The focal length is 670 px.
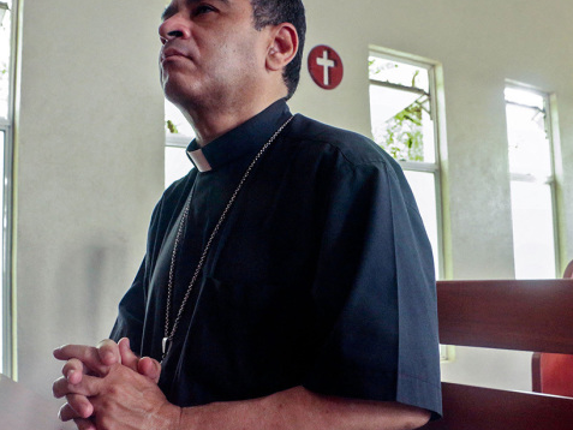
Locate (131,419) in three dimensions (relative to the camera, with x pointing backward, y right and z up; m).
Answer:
(-0.94, -0.22, -0.29)

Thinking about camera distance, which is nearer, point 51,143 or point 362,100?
point 51,143

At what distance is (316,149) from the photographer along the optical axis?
1.19 m

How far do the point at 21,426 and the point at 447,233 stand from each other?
4816 millimetres

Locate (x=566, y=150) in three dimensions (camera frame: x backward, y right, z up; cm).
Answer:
(-649, 263, 61)

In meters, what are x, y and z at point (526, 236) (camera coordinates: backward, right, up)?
(-6.08, 2.11, -0.18)

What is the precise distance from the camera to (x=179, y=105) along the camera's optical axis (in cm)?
144

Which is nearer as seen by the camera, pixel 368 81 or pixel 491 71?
pixel 368 81

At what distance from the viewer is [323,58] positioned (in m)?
4.60

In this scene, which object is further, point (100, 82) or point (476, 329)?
point (100, 82)

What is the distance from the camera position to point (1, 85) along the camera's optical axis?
3.37m

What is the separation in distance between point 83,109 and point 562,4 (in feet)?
16.8

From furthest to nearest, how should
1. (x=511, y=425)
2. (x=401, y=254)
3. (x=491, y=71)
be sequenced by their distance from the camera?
(x=491, y=71)
(x=511, y=425)
(x=401, y=254)

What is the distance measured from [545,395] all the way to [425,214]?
4.04m

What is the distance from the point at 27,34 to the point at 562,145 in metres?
5.01

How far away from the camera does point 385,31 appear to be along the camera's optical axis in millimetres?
5047

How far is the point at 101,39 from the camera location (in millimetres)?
3583

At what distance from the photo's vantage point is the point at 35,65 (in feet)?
11.0

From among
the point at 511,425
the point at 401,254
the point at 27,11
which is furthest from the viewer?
the point at 27,11

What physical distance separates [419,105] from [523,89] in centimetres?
138

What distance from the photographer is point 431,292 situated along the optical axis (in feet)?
3.49

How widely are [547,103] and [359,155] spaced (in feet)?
19.5

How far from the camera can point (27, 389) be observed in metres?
1.04
